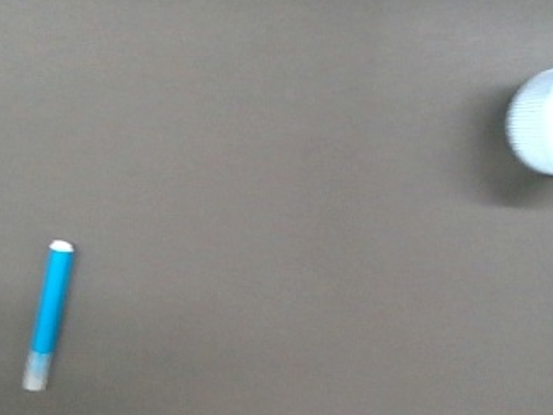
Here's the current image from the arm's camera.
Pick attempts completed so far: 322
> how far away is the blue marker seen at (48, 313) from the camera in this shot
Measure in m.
0.545 metres
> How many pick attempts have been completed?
So far, 322 pick attempts have been completed.
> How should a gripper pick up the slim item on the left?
Grip gently across its middle
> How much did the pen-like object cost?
Can't tell from the photo
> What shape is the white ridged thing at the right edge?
Round, partly cut off
